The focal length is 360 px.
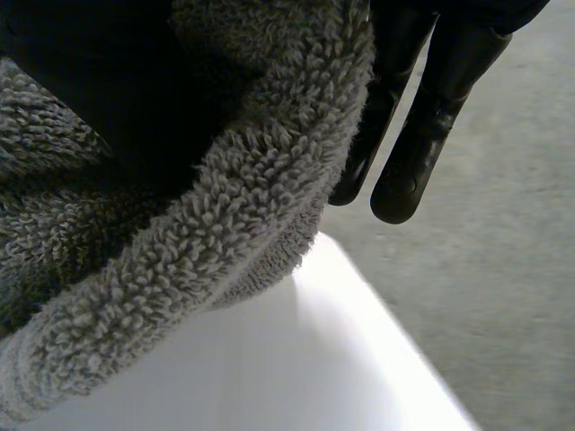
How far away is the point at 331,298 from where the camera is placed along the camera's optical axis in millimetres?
283

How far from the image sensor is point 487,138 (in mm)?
504

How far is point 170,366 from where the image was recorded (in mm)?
160

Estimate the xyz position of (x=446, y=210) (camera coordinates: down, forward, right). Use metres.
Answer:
(-0.003, 0.527, 0.241)

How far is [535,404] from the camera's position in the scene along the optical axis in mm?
653

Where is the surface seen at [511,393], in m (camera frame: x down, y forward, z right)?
(0.331, 0.640, 0.415)

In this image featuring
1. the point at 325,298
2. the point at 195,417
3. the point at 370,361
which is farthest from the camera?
the point at 325,298

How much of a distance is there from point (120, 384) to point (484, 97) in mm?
539

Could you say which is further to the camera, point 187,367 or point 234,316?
point 234,316

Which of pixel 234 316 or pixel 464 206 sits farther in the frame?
pixel 464 206

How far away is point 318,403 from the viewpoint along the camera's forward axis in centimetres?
16.6

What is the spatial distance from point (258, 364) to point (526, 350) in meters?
0.64

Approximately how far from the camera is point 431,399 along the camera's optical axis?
0.635 feet

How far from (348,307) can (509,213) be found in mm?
403

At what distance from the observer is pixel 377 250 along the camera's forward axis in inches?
20.94

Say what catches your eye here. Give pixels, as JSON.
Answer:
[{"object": "grey towel", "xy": [225, 224]}]

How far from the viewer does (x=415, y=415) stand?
0.583 feet

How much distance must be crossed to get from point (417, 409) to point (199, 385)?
0.11 m
